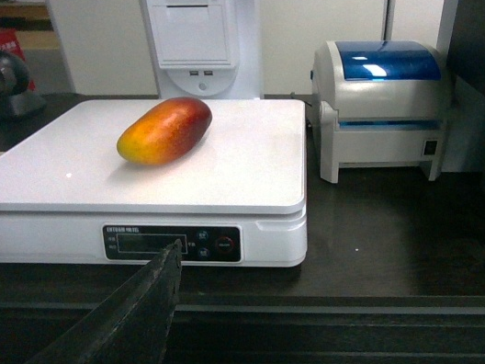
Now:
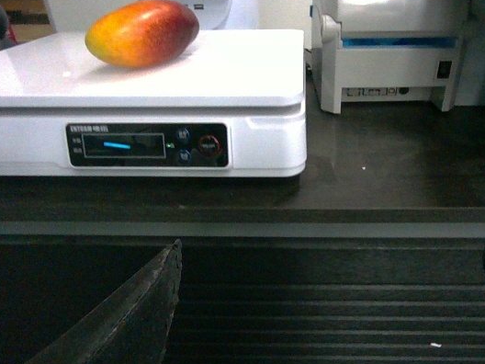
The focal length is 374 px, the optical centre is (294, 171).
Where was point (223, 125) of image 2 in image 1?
[236, 228]
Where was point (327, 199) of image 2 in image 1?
[324, 285]
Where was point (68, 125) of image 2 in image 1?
[105, 226]
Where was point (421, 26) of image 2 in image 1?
[408, 113]
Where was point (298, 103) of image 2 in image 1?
[300, 210]
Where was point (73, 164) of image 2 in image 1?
[108, 257]
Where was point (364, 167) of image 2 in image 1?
[357, 248]
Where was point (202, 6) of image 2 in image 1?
[211, 73]
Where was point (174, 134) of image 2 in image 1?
[195, 235]
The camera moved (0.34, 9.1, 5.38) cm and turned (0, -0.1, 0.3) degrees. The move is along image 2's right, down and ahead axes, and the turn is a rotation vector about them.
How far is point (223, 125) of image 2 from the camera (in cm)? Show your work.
In image 1: (236, 228)
Lens distortion: small
Without the rotation = (236, 228) rotated by (0, 0.1, -0.3) degrees = (237, 228)
Disparity in y = 228 − 125 = 103 px
Pixels from centre = 228 − 171 = 57 px
Depth = (focal length × move down − pixels from centre × move ahead) / disparity = (374 × 9.1 − 57 × 5.38) / 103 = (3403.4 − 306.66) / 103 = 3096.74 / 103 = 30.1 cm
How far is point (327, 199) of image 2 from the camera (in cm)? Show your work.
In image 1: (324, 285)
Lens distortion: small
Without the rotation = (324, 285) rotated by (0, 0.1, -0.3) degrees = (325, 285)
Disparity in y = 285 − 199 = 86 px
Pixels from centre = 285 − 171 = 114 px
Depth = (focal length × move down − pixels from centre × move ahead) / disparity = (374 × 9.1 − 114 × 5.38) / 86 = (3403.4 − 613.32) / 86 = 2790.08 / 86 = 32.4 cm
